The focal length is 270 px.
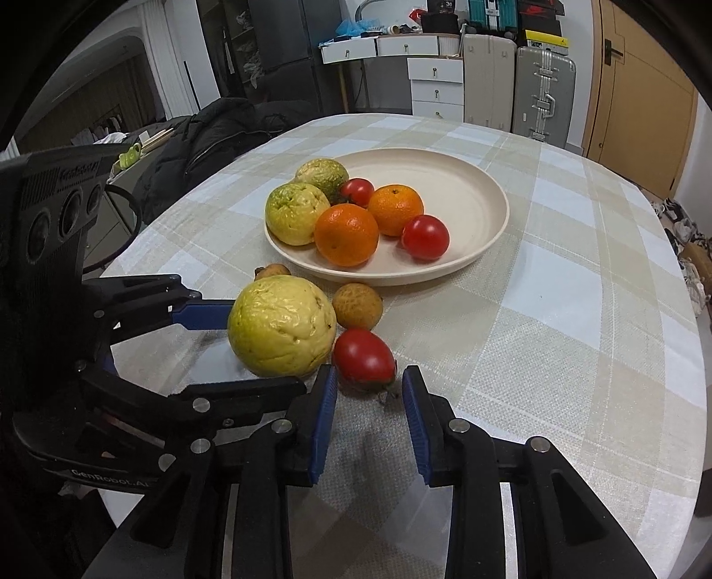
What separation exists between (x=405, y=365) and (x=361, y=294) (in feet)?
0.15

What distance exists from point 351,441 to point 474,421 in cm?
6.1

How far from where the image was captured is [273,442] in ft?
0.21

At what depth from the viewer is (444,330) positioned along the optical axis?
6.10 inches

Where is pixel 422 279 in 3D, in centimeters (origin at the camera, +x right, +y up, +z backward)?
(3.1, 1.6, -15.4)

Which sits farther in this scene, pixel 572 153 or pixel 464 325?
pixel 572 153

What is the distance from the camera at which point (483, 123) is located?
74.71 inches

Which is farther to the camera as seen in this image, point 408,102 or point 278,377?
point 408,102

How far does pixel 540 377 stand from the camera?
0.13 meters

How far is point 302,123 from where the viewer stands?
815 mm

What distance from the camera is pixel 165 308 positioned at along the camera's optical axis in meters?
0.12

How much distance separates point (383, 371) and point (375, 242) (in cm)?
9.1

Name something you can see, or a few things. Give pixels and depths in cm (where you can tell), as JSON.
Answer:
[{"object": "cream bowl", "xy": [490, 241]}, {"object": "red tomato", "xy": [364, 356], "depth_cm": 11.8}, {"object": "table", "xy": [556, 356], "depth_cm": 13.3}, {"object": "yellow-green guava", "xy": [283, 332], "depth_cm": 11.0}, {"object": "dark jacket", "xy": [214, 138], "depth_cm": 59.2}]

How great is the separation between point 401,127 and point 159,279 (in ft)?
1.54

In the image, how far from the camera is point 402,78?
79.33 inches

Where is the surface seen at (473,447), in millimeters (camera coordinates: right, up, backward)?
(29, -38, -63)

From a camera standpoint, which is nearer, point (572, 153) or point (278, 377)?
point (278, 377)

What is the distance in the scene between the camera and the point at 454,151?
0.32m
